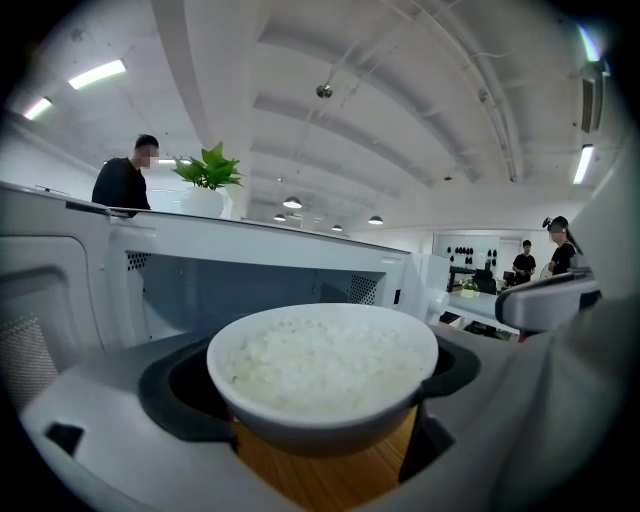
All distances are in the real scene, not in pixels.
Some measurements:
range pixel <389, 170> to pixel <410, 295>: 4.96m
pixel <444, 147> z-depth: 2.23m
depth to pixel <259, 184>: 5.03m
depth at pixel <331, 186>: 5.15m
pixel <410, 295> or pixel <352, 132> farther away: pixel <352, 132>
camera depth of pixel <389, 170>: 3.94m
pixel <404, 305> observed depth: 0.20m
pixel <444, 147> / pixel <331, 186> distance: 3.67m
